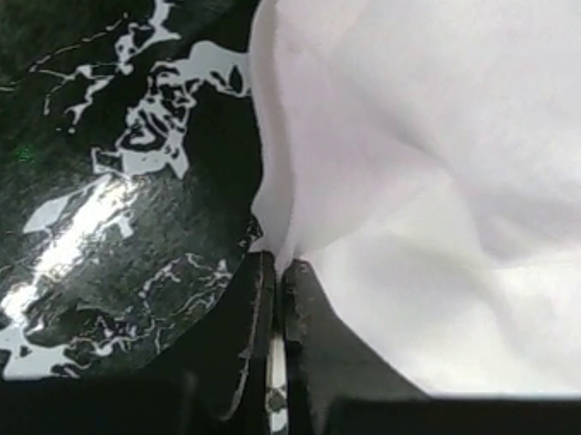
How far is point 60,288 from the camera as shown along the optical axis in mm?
209

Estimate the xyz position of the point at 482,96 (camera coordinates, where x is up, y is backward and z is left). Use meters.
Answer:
(0.041, -0.224, -0.065)

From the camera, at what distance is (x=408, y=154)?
0.23m

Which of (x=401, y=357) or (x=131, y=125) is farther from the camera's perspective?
(x=131, y=125)

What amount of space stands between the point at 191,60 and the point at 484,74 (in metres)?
0.10

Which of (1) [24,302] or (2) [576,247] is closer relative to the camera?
(1) [24,302]

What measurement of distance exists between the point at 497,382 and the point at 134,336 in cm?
14.8

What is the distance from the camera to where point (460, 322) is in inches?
10.18

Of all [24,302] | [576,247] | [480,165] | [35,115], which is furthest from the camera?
[576,247]

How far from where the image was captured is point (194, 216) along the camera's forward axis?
0.695ft

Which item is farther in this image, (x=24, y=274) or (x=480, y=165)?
(x=480, y=165)

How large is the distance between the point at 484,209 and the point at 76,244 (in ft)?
0.46

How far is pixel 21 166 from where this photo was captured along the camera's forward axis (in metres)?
0.19

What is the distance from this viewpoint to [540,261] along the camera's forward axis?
25.8 centimetres

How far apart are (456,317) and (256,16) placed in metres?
0.14

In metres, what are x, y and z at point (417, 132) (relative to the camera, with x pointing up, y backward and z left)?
(0.029, -0.223, -0.042)

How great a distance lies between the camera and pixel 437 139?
0.23m

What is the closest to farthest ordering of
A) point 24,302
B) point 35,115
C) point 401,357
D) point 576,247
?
point 401,357 < point 35,115 < point 24,302 < point 576,247

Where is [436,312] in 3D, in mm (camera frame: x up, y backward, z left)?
(-36, -253, -55)

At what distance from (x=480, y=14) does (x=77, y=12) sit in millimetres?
124

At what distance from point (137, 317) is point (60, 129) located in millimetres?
67

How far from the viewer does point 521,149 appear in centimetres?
23.5

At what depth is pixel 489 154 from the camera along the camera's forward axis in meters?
0.23
